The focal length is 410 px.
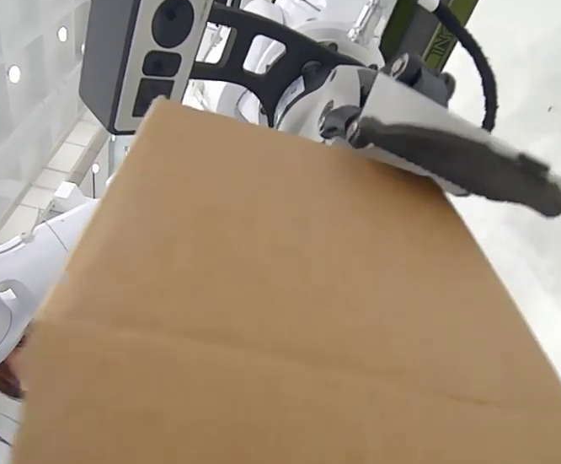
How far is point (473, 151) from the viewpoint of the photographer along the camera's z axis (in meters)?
0.097

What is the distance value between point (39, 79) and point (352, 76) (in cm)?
586.4

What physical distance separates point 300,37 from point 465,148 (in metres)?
0.139

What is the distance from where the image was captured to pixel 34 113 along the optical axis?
15.983 feet

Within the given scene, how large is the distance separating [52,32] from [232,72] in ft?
19.406

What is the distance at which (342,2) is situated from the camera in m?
0.253

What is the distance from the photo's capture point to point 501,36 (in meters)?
0.392

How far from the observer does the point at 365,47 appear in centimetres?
22.2

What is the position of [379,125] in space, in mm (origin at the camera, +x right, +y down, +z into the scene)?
(23, -25, 101)

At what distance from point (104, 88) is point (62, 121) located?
6.116 m

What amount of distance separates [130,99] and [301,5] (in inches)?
6.04

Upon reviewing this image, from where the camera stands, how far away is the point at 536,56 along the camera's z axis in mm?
342

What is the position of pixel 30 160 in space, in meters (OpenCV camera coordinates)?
(-3.143, -0.933, 4.937)

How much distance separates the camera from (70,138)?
551.6cm

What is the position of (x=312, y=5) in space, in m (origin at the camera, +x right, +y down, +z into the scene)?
(0.019, -0.138, 0.261)

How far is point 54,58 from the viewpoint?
5014 millimetres

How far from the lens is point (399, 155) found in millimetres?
99

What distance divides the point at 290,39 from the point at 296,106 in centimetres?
3.6
